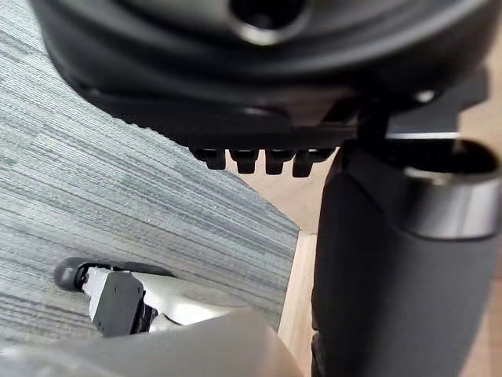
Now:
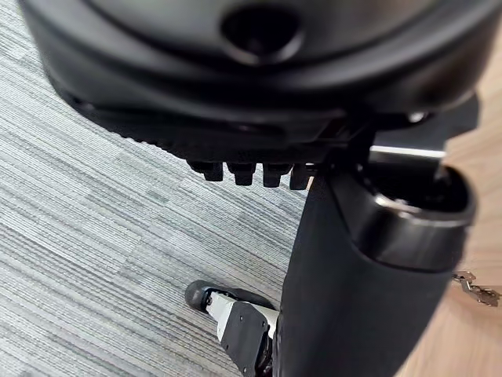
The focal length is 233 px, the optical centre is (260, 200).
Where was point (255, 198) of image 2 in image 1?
[143, 159]
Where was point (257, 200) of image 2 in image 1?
[146, 162]
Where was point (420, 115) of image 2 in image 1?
moved
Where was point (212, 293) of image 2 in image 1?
[90, 268]
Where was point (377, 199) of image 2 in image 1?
moved
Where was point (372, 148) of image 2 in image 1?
moved
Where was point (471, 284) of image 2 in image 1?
hidden
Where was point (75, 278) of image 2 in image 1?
out of view
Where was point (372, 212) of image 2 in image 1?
on the gripper
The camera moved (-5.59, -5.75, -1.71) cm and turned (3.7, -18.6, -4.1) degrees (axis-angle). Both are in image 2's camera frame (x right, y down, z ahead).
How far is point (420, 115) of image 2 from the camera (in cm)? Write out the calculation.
Same point in image 1: it moved, so can't triangulate
Depth ≈ 4.7 cm
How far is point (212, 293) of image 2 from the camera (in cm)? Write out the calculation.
Same point in image 1: (90, 268)
Lens distortion: small
Corrected for the turn = (90, 268) rotated by (-3.7, 18.6, 4.1) degrees = (181, 264)
Parallax in x = 181 - 212 = -31 px
Pixels from centre = 181 - 260 = -79 px
Depth = (focal length · move right - pixels from centre · move ahead) / parallax = (233 · (-5.59) - (-79) · (-1.71)) / (-31) = (-1302.47 - 135.09) / (-31) = -1437.56 / (-31) = 46.4 cm
